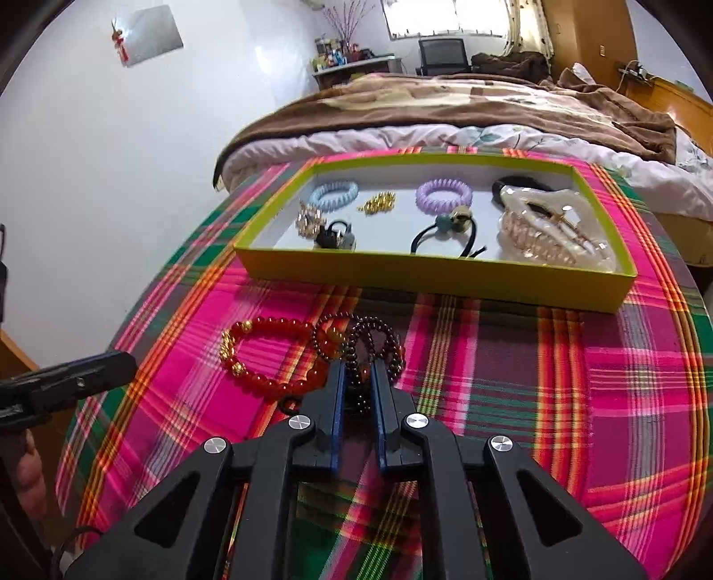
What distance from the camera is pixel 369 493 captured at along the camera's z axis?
0.099 metres

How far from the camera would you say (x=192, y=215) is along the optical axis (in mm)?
1249

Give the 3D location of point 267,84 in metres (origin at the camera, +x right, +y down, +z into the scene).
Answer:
(-0.641, -1.571, 1.478)

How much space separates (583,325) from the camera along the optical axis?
119mm

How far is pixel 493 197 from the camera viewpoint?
0.212 m

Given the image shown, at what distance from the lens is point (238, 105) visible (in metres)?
1.320

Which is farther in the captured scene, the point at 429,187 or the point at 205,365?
the point at 429,187

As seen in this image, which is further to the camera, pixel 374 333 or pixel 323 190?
pixel 323 190

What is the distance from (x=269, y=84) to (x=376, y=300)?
2.169m

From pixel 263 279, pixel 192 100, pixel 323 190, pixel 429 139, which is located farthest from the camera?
pixel 192 100

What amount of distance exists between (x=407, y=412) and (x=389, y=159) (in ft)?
0.799

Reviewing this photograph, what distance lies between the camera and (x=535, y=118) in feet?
1.772

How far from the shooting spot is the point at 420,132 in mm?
531

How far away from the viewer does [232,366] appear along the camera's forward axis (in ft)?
0.511

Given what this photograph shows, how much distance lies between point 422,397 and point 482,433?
35 millimetres

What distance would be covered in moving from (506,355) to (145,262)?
1.433m

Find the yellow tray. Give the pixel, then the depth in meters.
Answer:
(427,278), 0.153 meters

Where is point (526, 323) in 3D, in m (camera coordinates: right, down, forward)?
(0.098, 0.013, 0.133)

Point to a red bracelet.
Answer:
(267, 352)
